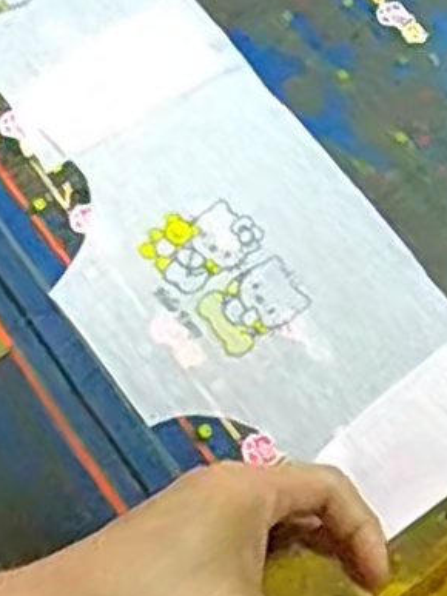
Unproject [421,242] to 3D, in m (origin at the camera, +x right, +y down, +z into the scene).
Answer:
(0.100, -0.028, 0.529)

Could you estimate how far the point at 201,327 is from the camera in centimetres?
52.3

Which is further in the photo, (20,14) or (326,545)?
(20,14)

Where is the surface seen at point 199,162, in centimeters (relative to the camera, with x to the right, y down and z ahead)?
(-1.2, -7.1, 55.4)

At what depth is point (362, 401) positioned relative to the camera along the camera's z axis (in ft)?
1.636

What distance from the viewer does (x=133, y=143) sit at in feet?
1.852

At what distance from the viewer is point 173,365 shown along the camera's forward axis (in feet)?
1.696

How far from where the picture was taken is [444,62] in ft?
1.865

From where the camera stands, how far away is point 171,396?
513 mm

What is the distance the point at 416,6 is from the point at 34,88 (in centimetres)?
21.7

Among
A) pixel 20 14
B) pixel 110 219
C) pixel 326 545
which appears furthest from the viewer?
pixel 20 14

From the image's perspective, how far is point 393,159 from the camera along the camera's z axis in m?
0.548

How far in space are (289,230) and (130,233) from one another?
8.1 cm

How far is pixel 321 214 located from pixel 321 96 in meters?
0.070

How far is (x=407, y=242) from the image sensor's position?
0.529 m

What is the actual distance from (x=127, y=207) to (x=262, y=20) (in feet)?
0.435

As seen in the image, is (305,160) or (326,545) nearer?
(326,545)

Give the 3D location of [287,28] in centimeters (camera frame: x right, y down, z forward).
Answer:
(3.5, -14.9, 57.9)

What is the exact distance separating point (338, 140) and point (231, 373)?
0.138m

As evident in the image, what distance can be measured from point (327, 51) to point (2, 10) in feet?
0.626

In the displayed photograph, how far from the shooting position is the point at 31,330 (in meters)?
0.542

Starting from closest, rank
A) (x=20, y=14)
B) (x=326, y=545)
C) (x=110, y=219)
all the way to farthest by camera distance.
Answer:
(x=326, y=545)
(x=110, y=219)
(x=20, y=14)

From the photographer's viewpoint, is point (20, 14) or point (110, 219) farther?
point (20, 14)
